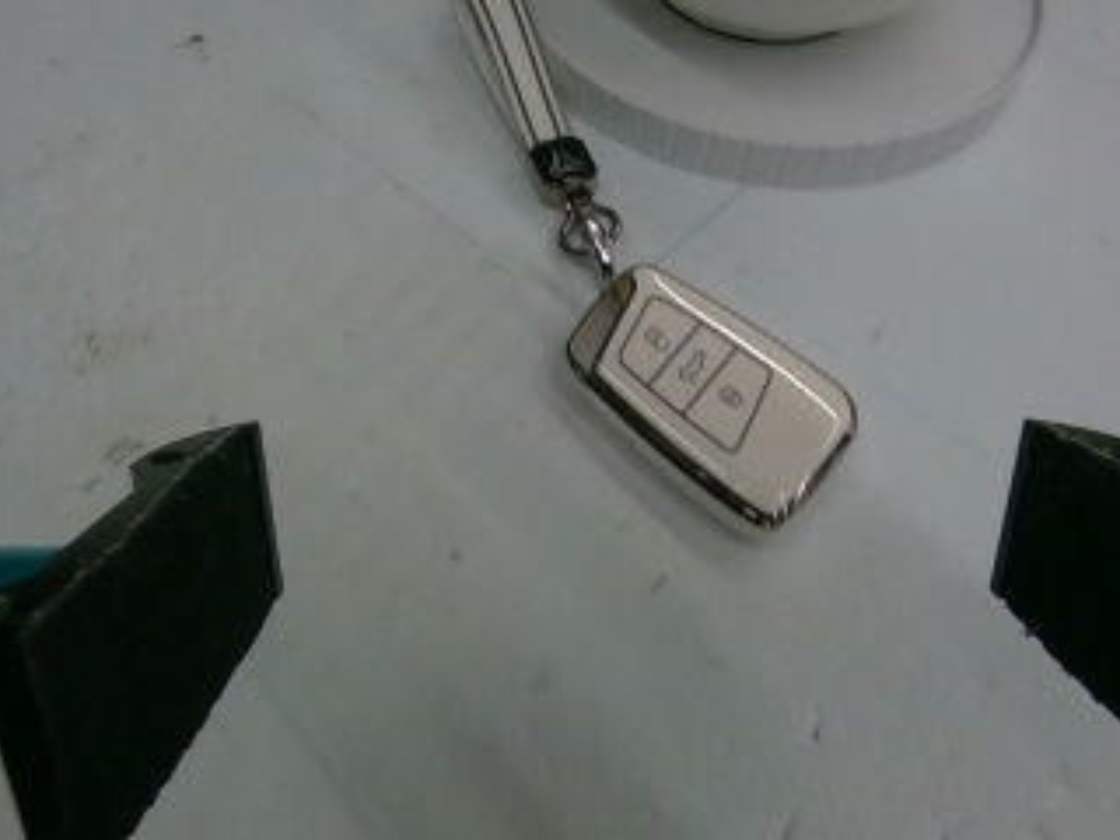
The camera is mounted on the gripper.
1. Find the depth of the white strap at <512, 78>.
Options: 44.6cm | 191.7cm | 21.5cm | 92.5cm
21.5cm
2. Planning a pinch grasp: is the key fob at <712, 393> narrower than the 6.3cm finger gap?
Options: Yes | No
Yes
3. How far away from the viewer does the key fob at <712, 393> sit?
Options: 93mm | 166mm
166mm
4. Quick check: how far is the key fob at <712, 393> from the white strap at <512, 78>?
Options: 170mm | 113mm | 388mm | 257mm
113mm
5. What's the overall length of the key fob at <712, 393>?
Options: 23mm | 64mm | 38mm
64mm
